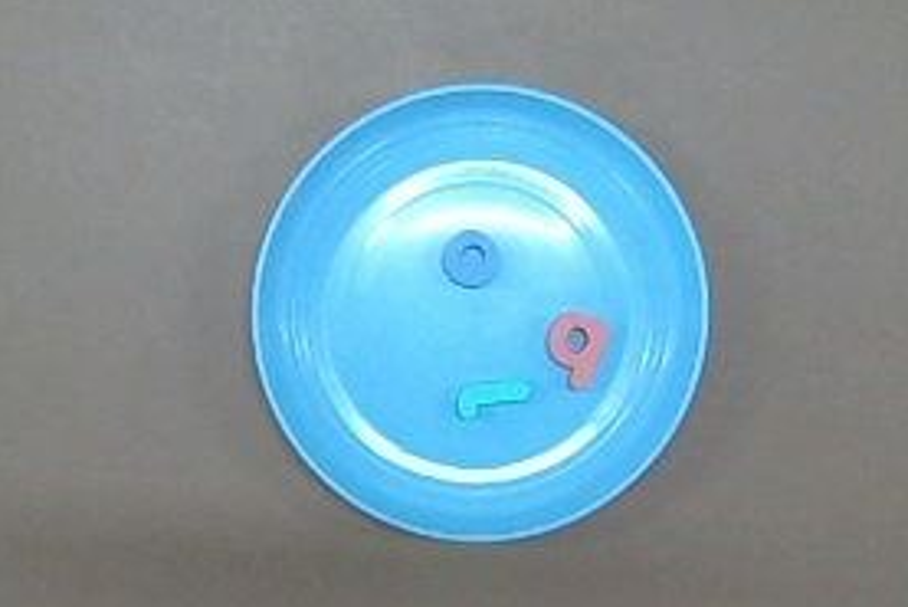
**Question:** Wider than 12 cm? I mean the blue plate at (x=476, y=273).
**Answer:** Yes

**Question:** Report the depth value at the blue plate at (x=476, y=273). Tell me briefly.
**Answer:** The camera is separated from the blue plate at (x=476, y=273) by 56.7 cm.

